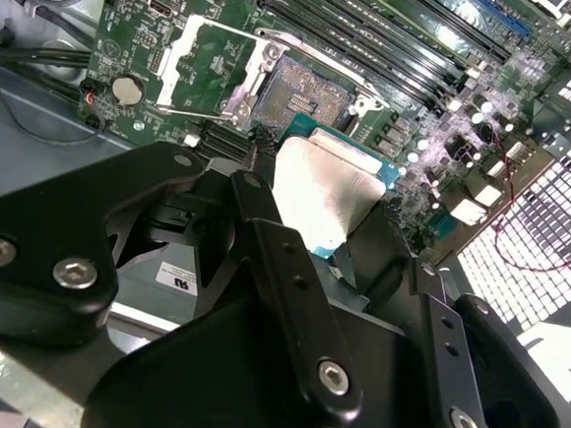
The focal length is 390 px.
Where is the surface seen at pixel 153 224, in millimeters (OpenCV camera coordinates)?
(-34, 3, 100)

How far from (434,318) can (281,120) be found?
21.9 cm

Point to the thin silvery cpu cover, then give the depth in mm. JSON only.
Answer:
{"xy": [209, 72], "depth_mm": 270}

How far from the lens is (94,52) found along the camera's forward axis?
0.871 feet

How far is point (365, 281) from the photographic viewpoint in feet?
0.450

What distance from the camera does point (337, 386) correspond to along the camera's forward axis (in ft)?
0.198

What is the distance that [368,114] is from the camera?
0.283 metres

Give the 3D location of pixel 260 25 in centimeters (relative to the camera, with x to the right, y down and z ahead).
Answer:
(-1.6, -12.2, 25.2)

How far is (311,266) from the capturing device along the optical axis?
0.279 ft

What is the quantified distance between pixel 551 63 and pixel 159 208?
28.2cm

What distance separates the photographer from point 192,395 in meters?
0.057

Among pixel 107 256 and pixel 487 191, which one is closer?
pixel 107 256

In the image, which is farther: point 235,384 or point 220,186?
point 220,186

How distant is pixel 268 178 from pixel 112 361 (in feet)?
0.233

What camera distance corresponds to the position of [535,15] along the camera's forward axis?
7.35 inches

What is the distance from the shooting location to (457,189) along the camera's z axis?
0.304 m

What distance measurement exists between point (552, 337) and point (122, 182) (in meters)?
0.231

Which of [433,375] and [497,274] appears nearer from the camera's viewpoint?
[433,375]
